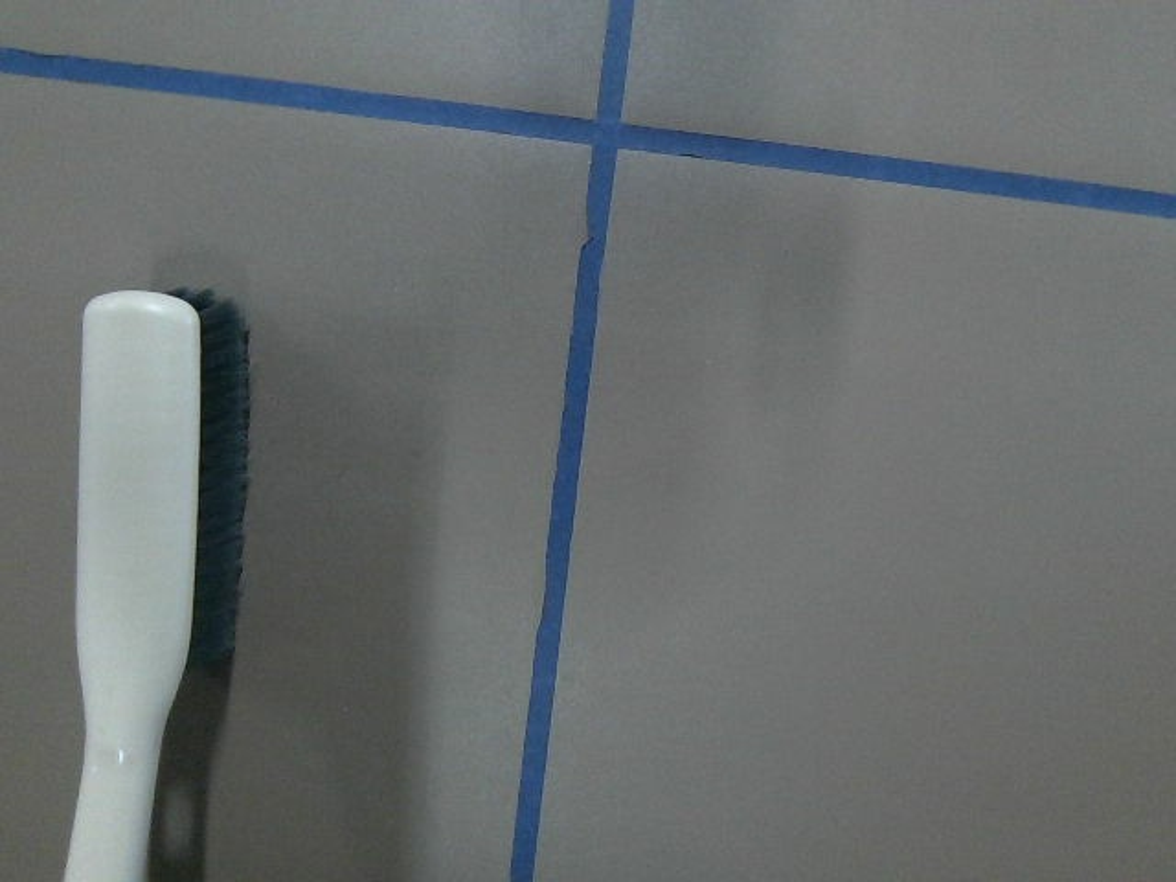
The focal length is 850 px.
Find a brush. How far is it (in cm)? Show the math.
Pixel: (166, 357)
Edges: (151, 814), (168, 294)
Size in the image = √((168 - 151)² + (814 - 294)²) = 520 px
Actual size ≈ 18.7 cm
Distance = focal length · actual size / size in the image = 850 · 18.7 / 520 = 30.6 cm
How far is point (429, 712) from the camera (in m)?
0.357
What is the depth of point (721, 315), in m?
0.353
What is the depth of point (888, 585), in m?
0.360
